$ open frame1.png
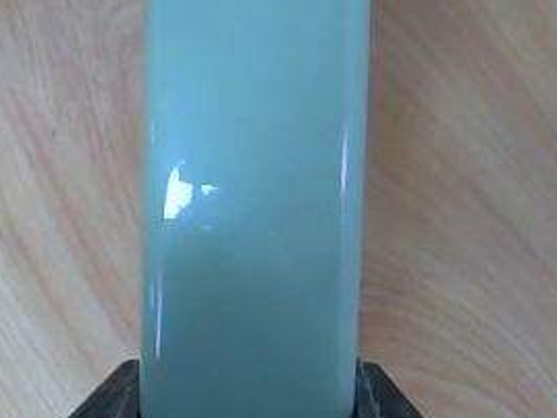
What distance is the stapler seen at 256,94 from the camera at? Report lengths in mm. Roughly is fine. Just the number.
106
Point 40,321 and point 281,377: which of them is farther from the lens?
point 40,321
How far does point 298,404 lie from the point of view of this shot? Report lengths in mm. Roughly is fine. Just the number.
112
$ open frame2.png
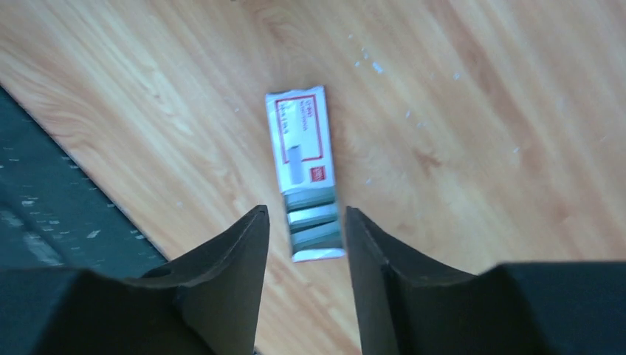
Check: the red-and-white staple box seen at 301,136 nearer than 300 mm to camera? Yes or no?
yes
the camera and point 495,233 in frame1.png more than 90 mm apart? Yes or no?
yes
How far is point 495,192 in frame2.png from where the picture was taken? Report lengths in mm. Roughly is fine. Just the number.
231
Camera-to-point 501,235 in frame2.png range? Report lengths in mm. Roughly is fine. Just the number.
239
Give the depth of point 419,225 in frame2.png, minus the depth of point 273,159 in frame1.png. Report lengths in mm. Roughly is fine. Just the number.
132
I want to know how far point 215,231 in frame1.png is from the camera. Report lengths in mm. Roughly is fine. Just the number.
108
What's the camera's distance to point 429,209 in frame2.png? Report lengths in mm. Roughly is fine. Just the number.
235
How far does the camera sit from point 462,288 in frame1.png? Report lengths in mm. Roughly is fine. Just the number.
167
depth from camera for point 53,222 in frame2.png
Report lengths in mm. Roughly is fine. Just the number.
239
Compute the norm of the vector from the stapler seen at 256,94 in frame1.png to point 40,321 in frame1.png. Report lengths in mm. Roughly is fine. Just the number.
88
